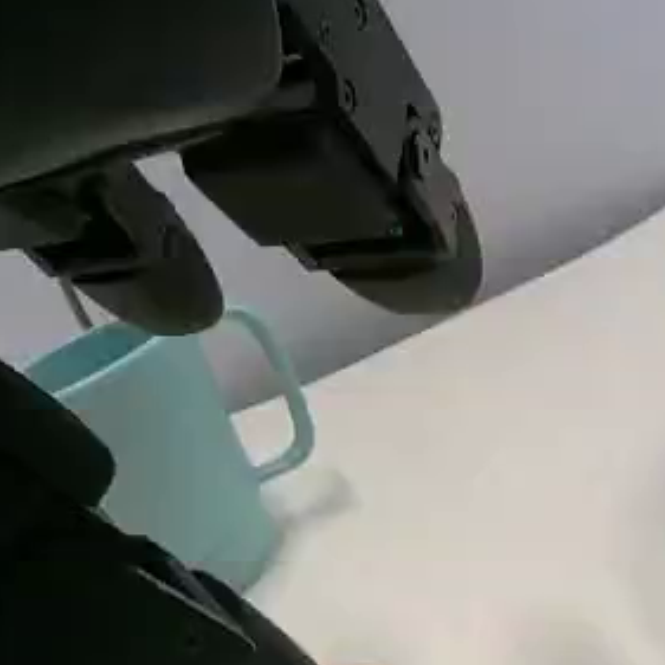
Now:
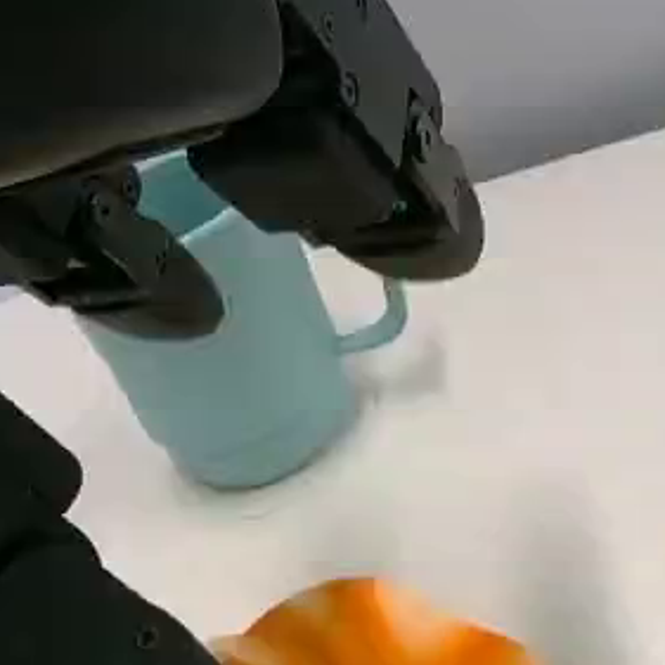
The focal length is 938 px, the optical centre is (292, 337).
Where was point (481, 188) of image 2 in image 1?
[342, 370]
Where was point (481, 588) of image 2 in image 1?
[434, 620]
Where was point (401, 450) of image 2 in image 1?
[330, 553]
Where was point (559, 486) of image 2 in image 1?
[477, 535]
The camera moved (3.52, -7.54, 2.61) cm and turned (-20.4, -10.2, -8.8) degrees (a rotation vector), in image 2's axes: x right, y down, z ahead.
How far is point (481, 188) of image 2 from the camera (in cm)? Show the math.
Match in image 1: (342, 370)
Lens distortion: small
Without the rotation = (342, 370) rotated by (20.4, 10.2, 8.8) degrees = (542, 44)
Shift in y = 44 - 188 = -144 px
Pixels from centre = 44 - 337 = -293 px
Depth = (focal length · move down - pixels from centre · move ahead) / shift = (938 · (-7.54) - (-293) · 2.61) / (-144) = (-7072.52 - (-764.73)) / (-144) = -6307.79 / (-144) = 43.8 cm
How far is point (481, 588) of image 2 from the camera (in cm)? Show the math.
Match in image 1: (434, 620)
Lens distortion: small
Without the rotation = (434, 620) rotated by (20.4, 10.2, 8.8) degrees = (582, 314)
Shift in y = 314 - 588 = -274 px
Pixels from centre = 314 - 337 = -23 px
Depth = (focal length · move down - pixels from centre · move ahead) / shift = (938 · (-7.54) - (-23) · 2.61) / (-274) = (-7072.52 - (-60.03)) / (-274) = -7012.49 / (-274) = 25.6 cm
